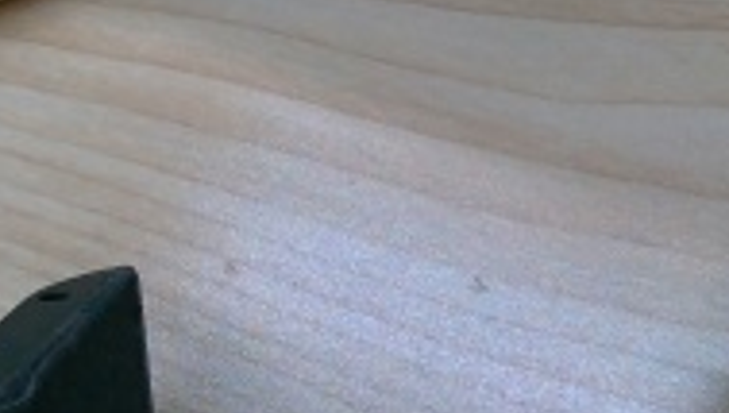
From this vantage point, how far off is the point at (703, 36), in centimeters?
13.6 centimeters
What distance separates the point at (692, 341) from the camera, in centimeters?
10.7 centimeters
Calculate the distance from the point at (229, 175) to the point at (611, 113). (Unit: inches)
2.3 inches
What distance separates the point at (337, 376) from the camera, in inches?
4.2 inches
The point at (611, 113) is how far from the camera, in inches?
5.0 inches
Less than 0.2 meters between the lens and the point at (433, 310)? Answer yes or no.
yes
